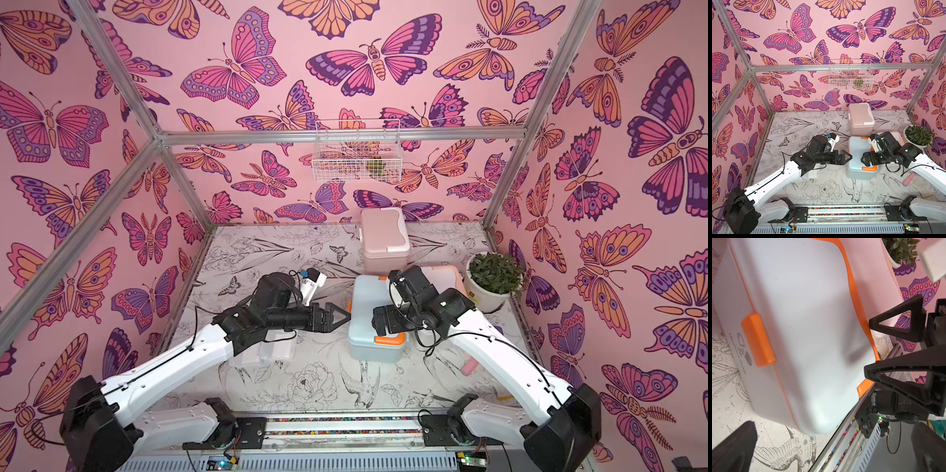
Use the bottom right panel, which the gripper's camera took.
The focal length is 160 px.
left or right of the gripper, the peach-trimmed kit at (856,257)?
right

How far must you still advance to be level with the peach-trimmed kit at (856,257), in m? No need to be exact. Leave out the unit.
0.23

